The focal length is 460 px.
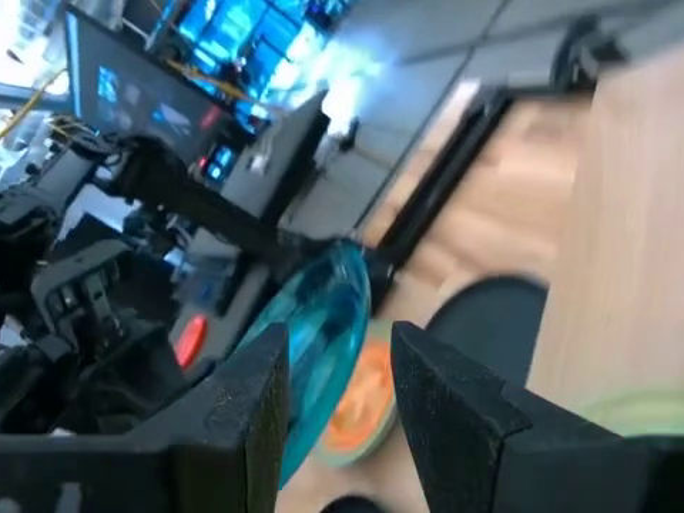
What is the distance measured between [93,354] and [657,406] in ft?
0.974

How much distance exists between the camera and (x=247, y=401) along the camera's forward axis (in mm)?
66

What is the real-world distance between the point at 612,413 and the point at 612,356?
30 millimetres

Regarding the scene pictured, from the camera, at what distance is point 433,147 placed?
0.818 metres

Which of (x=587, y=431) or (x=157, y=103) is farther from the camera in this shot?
(x=157, y=103)

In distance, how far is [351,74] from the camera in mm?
4320

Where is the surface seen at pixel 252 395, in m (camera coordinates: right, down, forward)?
(-0.013, 0.021, 0.068)

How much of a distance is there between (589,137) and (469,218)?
30.1 centimetres

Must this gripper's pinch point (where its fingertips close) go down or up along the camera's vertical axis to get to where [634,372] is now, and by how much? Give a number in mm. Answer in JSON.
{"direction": "down", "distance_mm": 38}

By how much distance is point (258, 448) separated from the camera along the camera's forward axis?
68 millimetres

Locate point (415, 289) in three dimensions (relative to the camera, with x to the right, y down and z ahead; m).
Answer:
(0.102, 0.047, 0.666)

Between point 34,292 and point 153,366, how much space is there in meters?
0.084

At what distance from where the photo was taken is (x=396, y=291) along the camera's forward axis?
0.698 m

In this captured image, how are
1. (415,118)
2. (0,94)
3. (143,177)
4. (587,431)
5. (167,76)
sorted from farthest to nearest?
(0,94)
(415,118)
(167,76)
(143,177)
(587,431)

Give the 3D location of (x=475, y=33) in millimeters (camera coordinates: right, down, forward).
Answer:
(771, -1302, 2770)

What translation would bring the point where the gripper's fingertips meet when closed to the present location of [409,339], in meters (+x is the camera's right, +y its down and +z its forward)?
(0.013, -0.003, -0.014)

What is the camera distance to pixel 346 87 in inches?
166.83

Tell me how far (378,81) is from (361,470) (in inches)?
139.13

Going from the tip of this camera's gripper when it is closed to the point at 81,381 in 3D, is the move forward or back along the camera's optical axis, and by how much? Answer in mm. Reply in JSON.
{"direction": "forward", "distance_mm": 138}

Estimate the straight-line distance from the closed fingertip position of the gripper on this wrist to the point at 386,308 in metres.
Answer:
0.591

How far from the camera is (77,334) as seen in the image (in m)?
0.256

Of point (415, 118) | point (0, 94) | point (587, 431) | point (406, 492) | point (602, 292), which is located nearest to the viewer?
point (587, 431)

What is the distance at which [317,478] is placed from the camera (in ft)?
2.058

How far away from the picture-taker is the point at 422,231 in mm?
715

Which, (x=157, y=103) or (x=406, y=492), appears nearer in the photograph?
(x=406, y=492)

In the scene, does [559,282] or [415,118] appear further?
[415,118]

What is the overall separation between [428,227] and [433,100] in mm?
2261
